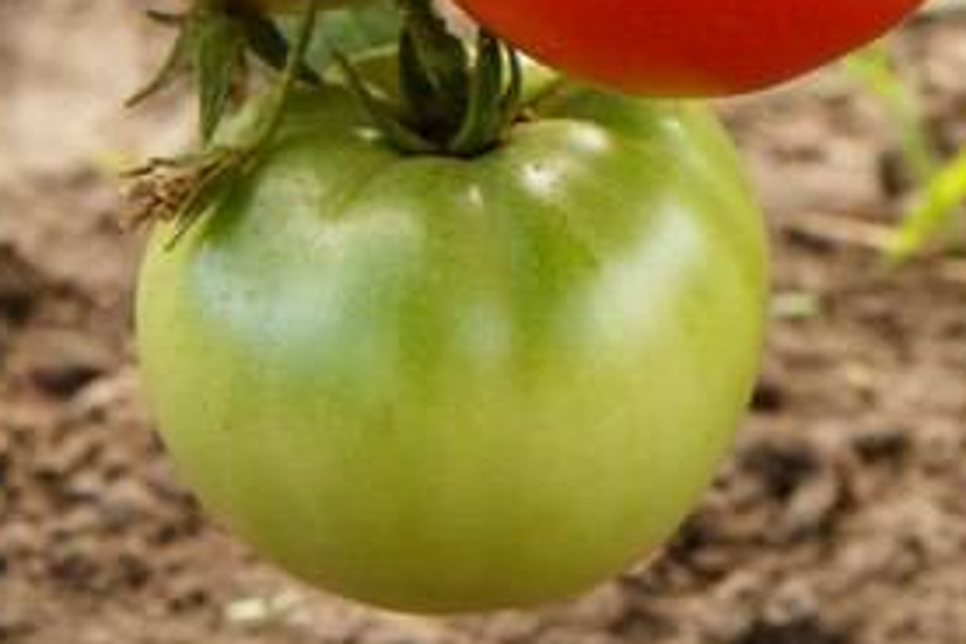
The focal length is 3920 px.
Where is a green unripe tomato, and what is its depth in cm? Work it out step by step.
Location: (460, 351)
Opposite edges: (152, 407), (761, 288)
Span in the image = √((761 − 152)² + (407 − 288)²) = 621 px
Physical span ≈ 7.7 cm
Distance from the camera = focal length × physical span ÷ span in the image = 3920 × 7.7 ÷ 621 = 48.6 cm
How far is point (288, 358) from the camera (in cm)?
48.0
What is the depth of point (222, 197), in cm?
49.2
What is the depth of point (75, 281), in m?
0.699
